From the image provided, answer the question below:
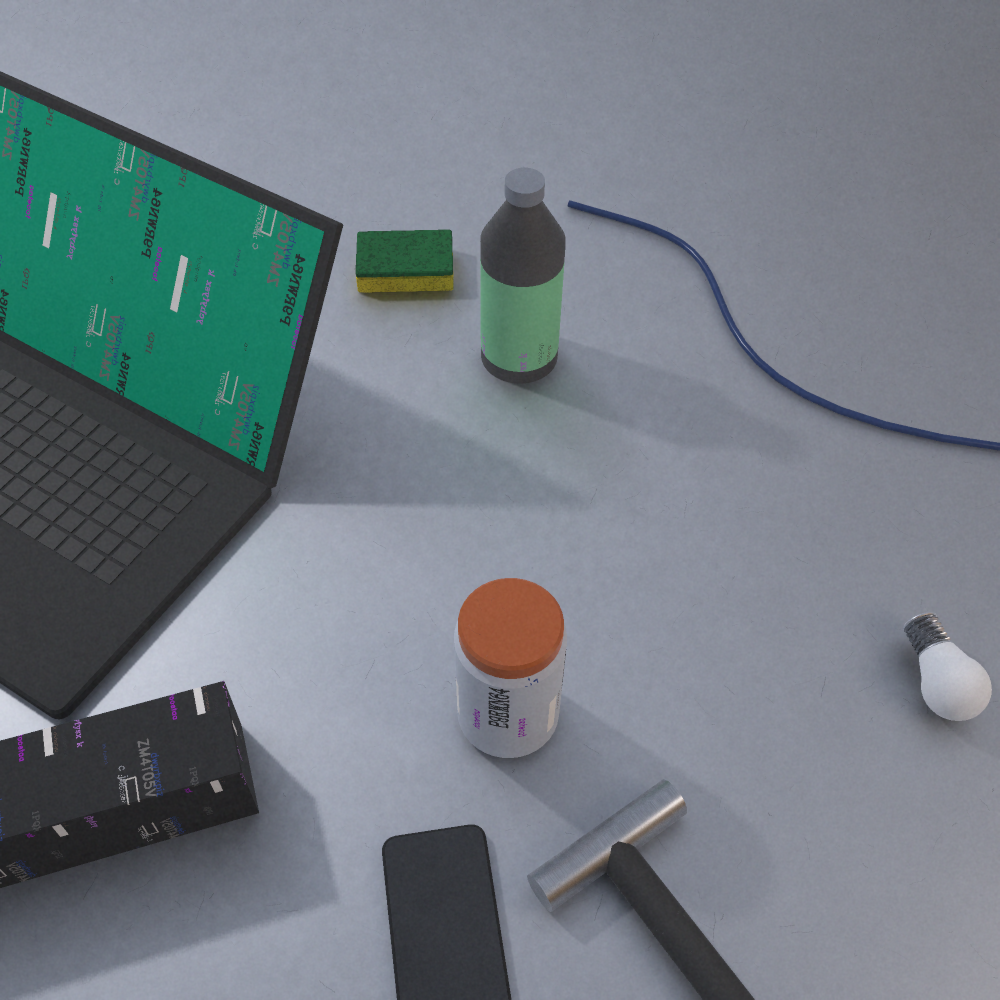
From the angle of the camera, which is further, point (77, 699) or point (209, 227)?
point (209, 227)

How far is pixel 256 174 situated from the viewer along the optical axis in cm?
116.2

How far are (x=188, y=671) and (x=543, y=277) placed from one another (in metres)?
0.398

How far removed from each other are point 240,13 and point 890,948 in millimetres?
1158

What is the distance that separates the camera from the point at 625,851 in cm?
73.8

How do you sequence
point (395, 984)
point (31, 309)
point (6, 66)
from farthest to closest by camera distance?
point (6, 66) > point (31, 309) > point (395, 984)

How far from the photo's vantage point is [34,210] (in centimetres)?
95.6

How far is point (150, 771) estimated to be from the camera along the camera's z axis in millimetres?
721

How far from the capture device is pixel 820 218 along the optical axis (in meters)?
1.131

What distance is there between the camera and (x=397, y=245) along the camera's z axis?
106.6 centimetres

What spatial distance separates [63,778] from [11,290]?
0.464m

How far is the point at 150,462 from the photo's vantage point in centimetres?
93.2

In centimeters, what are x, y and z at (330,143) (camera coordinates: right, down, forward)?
(-17.3, -36.3, 119.2)

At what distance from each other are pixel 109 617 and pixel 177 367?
0.686 feet

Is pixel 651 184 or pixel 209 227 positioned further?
pixel 651 184

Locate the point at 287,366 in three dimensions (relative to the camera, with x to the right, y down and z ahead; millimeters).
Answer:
(-160, -101, 884)

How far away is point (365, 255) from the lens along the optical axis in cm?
105.8
